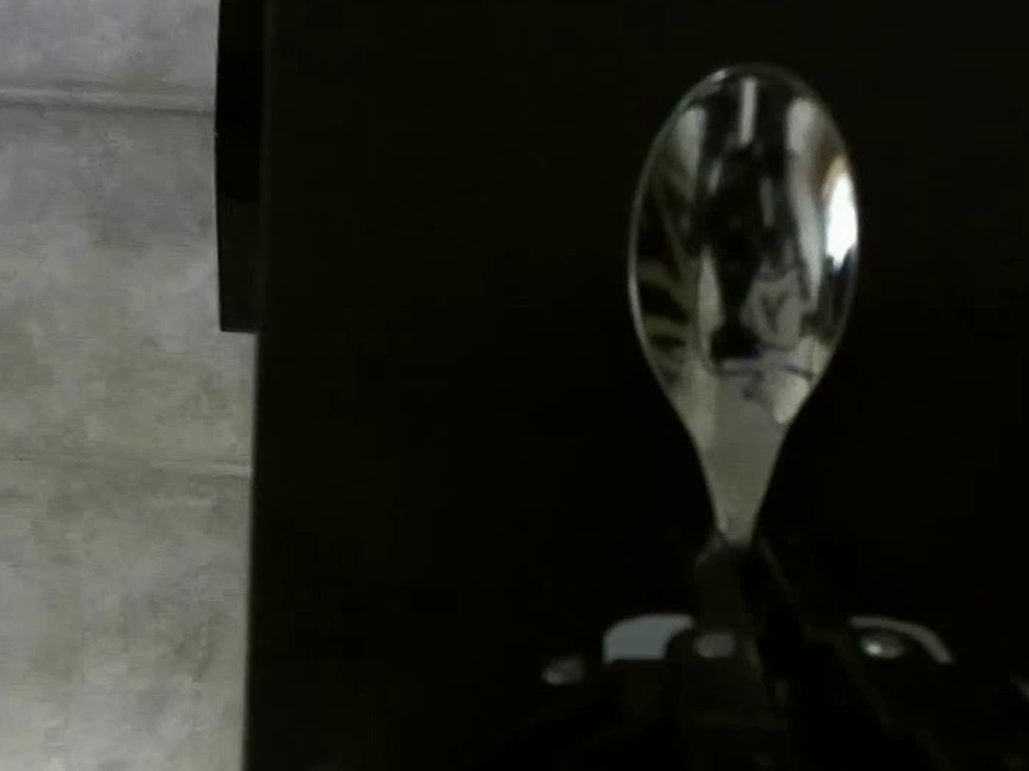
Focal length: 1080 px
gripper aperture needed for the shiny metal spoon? 3.3cm or so.
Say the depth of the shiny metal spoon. Approximately 16.8cm.
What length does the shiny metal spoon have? around 7.5cm
